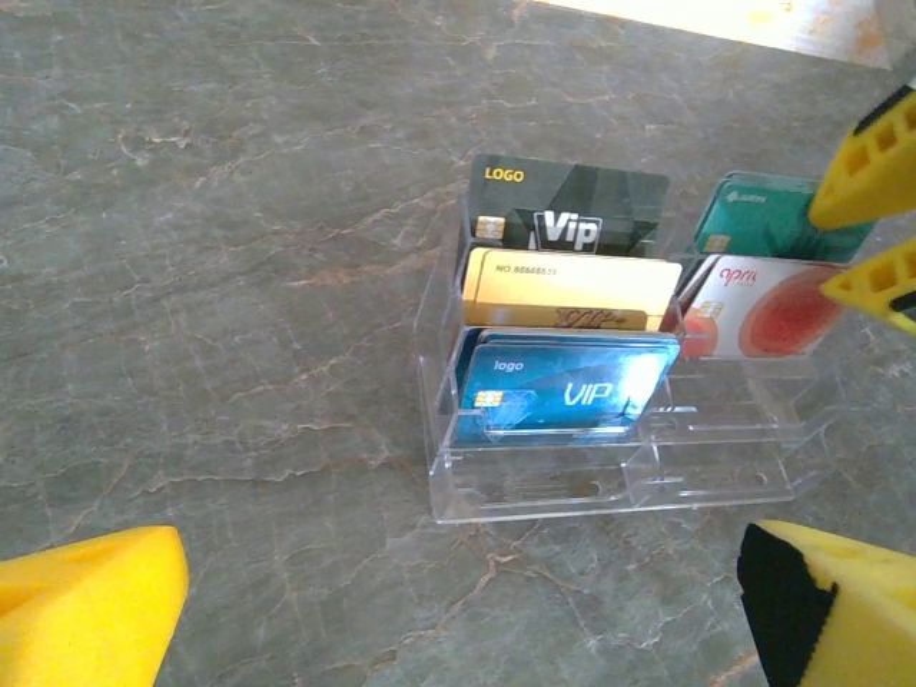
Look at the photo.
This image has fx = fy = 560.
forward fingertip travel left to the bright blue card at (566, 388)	132 mm
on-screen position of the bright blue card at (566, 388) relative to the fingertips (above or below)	Above
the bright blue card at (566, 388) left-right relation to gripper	Right
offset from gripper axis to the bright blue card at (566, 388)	Right: 44 mm and down: 45 mm
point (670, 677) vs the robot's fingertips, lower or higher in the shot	Lower
